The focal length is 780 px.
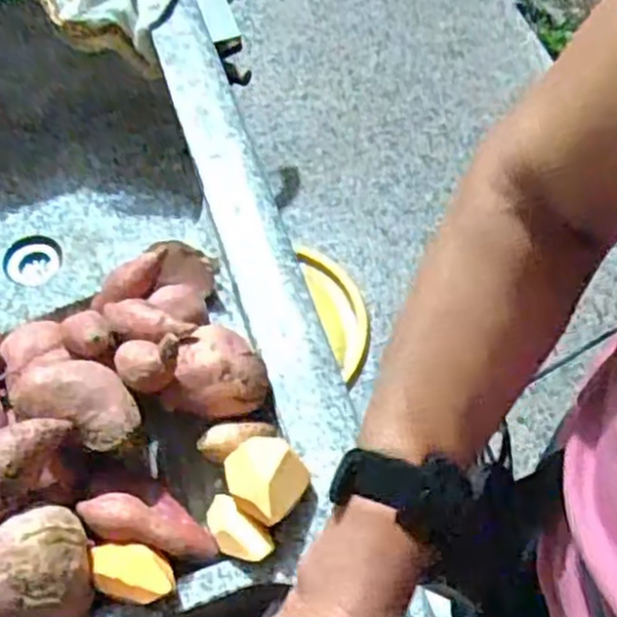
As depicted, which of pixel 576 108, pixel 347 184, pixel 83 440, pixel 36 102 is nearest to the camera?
pixel 576 108

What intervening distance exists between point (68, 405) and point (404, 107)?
1.35m

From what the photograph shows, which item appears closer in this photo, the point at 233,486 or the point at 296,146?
the point at 233,486

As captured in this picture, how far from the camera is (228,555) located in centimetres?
55.4

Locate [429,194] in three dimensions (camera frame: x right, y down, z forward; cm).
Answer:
(25.4, -23.8, 163.6)

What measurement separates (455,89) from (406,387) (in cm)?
154.6

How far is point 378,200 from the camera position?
1636mm

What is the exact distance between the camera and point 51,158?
0.98 metres

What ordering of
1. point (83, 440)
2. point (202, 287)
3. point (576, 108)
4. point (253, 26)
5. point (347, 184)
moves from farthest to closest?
point (253, 26)
point (347, 184)
point (202, 287)
point (83, 440)
point (576, 108)

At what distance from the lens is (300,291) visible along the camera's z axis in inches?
26.42

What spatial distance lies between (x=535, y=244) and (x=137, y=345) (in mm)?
326

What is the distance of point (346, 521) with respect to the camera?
0.35 meters

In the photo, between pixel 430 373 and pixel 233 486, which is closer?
pixel 430 373

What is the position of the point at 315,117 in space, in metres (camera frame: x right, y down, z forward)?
(0.018, -0.429, 1.769)

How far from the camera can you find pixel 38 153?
38.27 inches

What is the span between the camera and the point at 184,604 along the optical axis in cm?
54.1

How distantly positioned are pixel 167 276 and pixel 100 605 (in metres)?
0.26

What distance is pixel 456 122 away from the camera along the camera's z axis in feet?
5.65

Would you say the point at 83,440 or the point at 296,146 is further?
the point at 296,146

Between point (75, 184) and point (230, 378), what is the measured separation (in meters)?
0.51

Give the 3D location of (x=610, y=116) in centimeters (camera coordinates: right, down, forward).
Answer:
(12.6, -8.0, 32.2)

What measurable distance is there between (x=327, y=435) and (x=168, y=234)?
1.455 feet

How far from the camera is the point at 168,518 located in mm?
558
